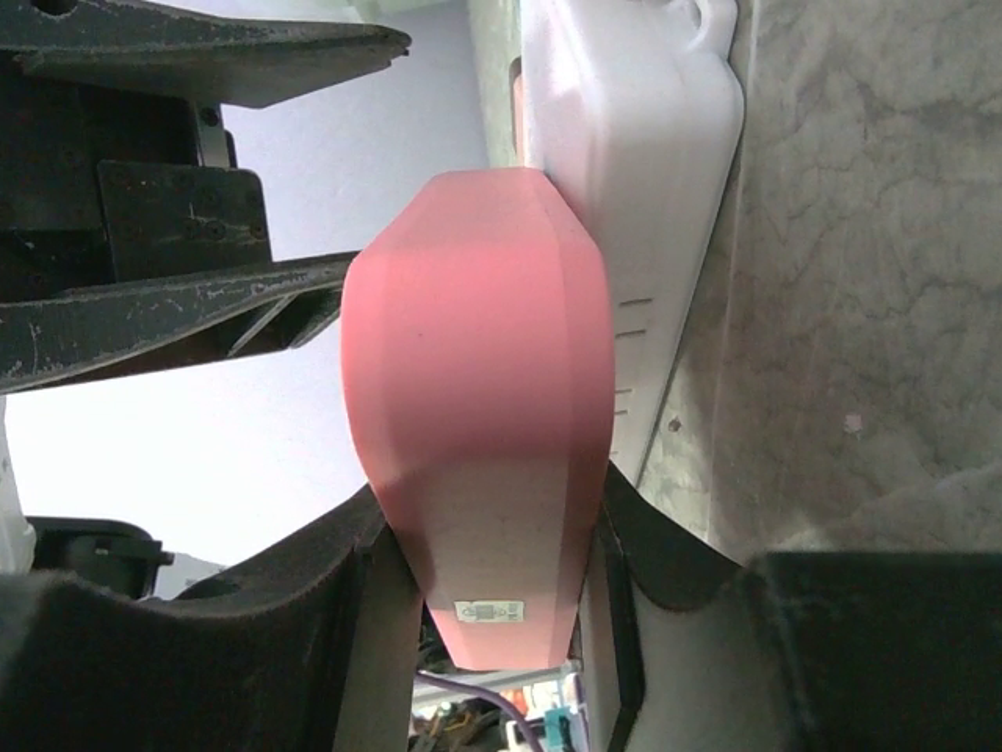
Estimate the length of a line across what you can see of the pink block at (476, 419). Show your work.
Physical size ≈ 3.3 cm
Endpoints: (351, 424), (613, 415)
Apparent size = sqrt((613 - 351)^2 + (424 - 415)^2) = 262 px
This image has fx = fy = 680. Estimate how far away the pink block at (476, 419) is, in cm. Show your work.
Distance from the camera = focal length * physical size / apparent size = 680 * 3.3 / 262 = 8.6 cm
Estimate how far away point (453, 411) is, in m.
0.084
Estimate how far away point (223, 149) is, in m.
0.221
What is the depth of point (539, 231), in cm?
8.9
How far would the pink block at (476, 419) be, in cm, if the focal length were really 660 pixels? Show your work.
Distance from the camera = focal length * physical size / apparent size = 660 * 3.3 / 262 = 8.3 cm
